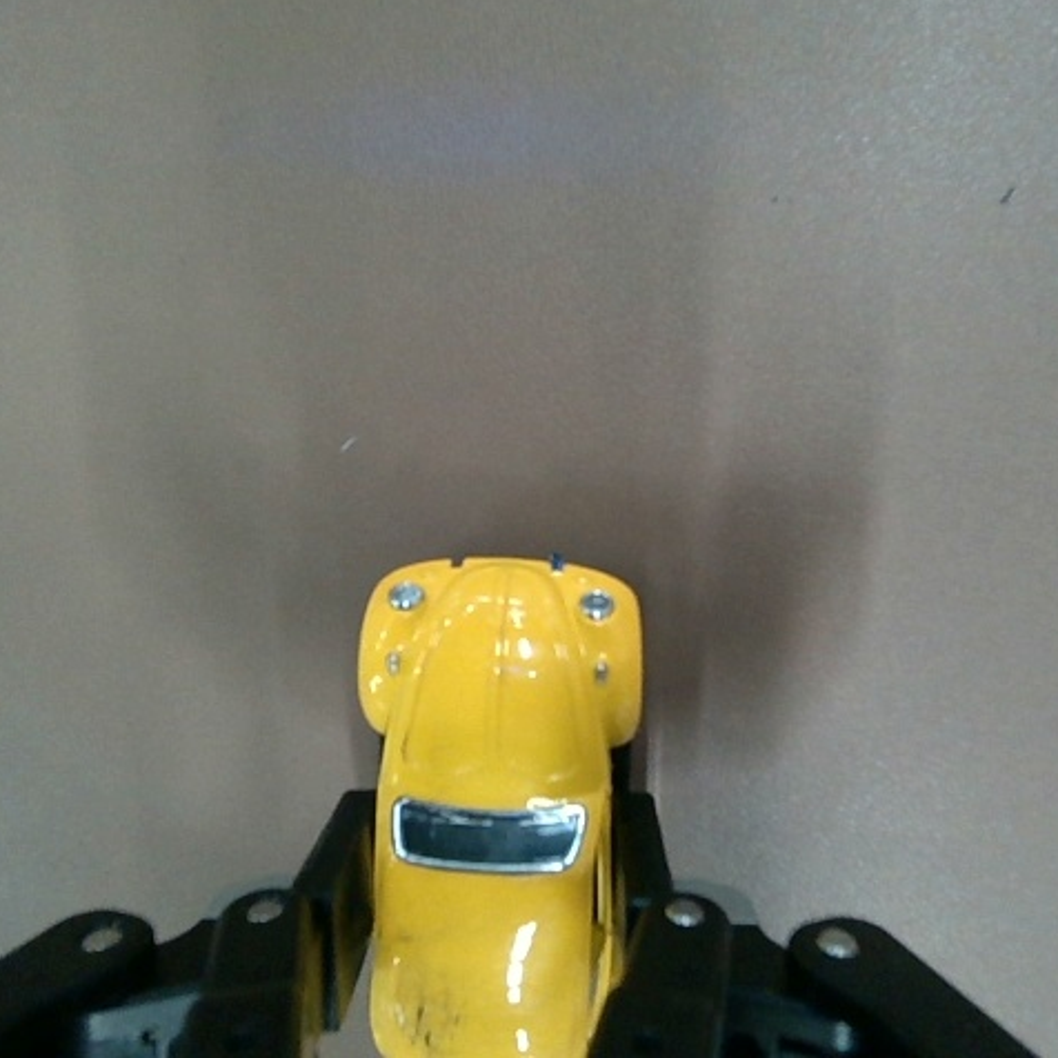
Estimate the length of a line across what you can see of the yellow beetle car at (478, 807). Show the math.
Real span ≈ 3.5 cm
Endpoints: (378, 807), (610, 807)
Span in pixels = 610 − 378 = 232 px
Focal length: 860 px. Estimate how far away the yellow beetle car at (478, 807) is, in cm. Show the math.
Distance = focal length × real span ÷ span in pixels = 860 × 3.5 ÷ 232 = 13.0 cm
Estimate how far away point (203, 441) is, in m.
0.163
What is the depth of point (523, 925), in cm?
12.4
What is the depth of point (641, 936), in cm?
11.1
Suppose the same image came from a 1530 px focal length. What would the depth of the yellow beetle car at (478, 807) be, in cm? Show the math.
Distance = focal length × real span ÷ span in pixels = 1530 × 3.5 ÷ 232 = 23.1 cm
